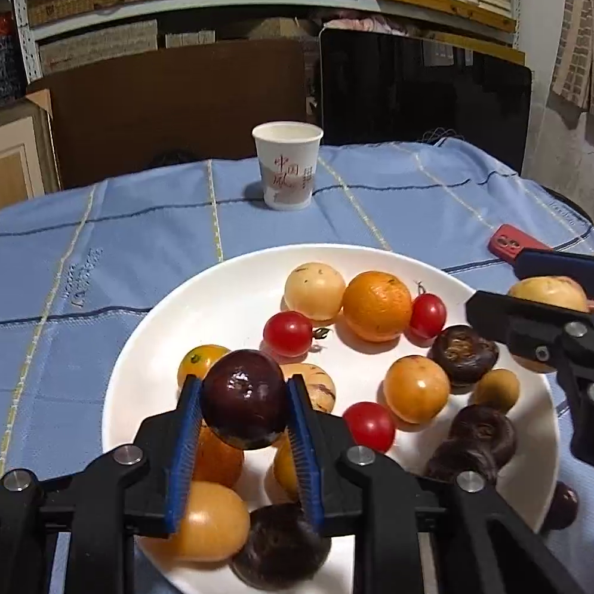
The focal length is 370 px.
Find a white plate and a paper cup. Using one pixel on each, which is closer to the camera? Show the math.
White plate: at (225, 305), depth ≈ 24.7 cm
Paper cup: at (289, 146), depth ≈ 32.8 cm
Depths: 24.7 < 32.8
Closer to the camera: white plate
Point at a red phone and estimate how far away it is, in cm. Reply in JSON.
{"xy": [508, 240], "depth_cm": 31.5}
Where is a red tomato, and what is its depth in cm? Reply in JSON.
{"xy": [428, 316], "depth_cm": 21.7}
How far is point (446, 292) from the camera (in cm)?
23.4
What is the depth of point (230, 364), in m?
0.112
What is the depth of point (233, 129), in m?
1.083
